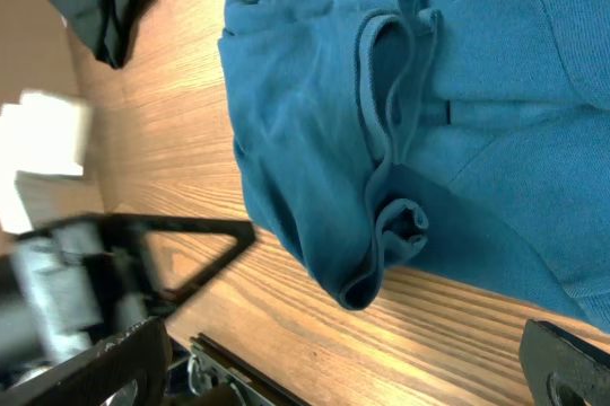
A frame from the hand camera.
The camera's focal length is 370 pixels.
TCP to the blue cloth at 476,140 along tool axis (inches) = 5.0
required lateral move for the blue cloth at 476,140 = right
